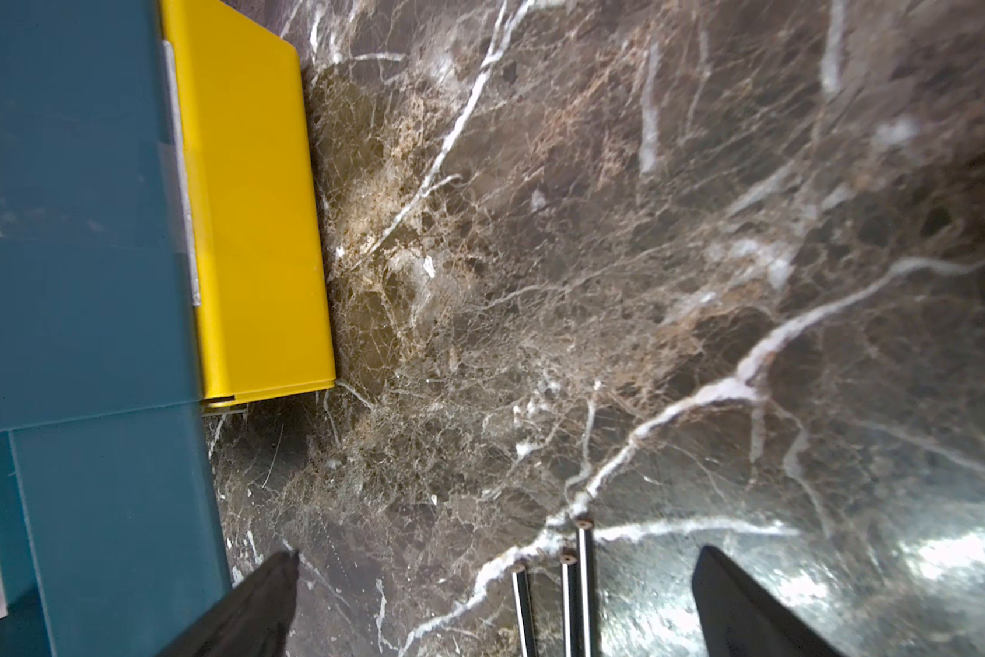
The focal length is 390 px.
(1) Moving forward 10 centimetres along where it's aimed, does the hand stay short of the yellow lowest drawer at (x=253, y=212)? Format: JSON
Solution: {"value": true}
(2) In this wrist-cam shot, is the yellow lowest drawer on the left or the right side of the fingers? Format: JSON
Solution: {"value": "left"}
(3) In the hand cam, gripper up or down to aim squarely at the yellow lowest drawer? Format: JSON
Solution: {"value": "up"}
